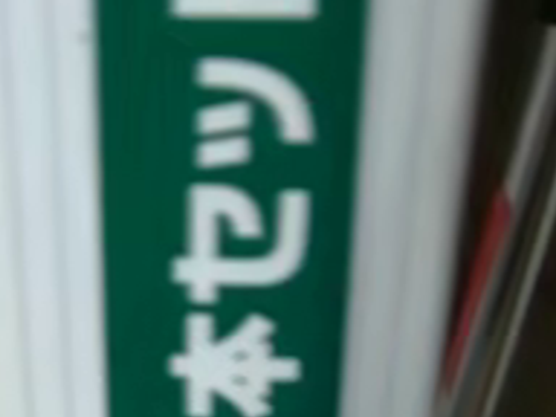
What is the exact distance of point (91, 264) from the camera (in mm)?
51

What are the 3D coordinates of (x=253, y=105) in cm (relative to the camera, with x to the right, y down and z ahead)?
(-0.1, -0.5, 4.9)

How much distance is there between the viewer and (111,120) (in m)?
0.049

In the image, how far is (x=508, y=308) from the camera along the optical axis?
15.9 cm

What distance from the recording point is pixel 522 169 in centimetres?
15.3

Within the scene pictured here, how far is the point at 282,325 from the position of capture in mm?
52

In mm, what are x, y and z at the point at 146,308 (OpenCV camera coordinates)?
(-7, 6, 52)

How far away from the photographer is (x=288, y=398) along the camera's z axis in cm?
5.3

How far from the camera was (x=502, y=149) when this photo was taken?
0.153m

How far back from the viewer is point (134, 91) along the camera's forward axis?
0.049 meters

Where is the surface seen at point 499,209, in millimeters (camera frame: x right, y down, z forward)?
(35, 1, 155)

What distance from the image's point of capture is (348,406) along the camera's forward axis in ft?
0.174
